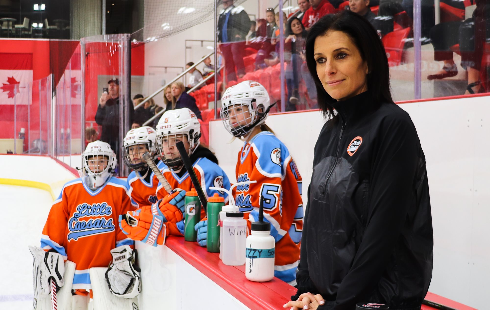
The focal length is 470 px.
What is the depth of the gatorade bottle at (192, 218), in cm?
178.8
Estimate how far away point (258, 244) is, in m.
1.169
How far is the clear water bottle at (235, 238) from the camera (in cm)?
137.3
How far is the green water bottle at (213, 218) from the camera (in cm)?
153.5
